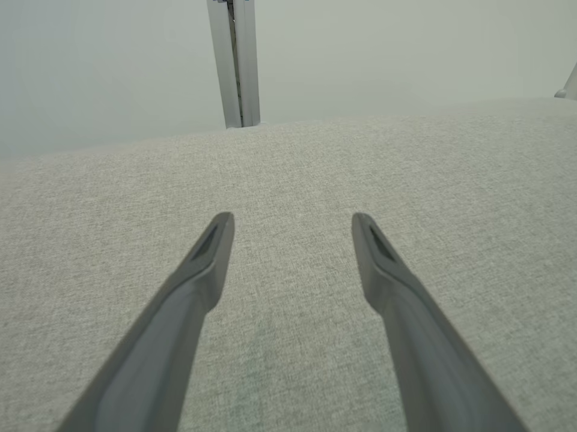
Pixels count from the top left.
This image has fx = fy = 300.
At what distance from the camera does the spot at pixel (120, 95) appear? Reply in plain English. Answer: I'd say 50.7cm.
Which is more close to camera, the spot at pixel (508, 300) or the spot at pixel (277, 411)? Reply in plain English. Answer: I'd say the spot at pixel (277, 411).
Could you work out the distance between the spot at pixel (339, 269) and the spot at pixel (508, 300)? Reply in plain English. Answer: About 9.0cm.
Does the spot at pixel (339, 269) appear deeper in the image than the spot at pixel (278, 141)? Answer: No
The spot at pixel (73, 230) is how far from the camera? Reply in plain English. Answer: Maybe 19.1cm.
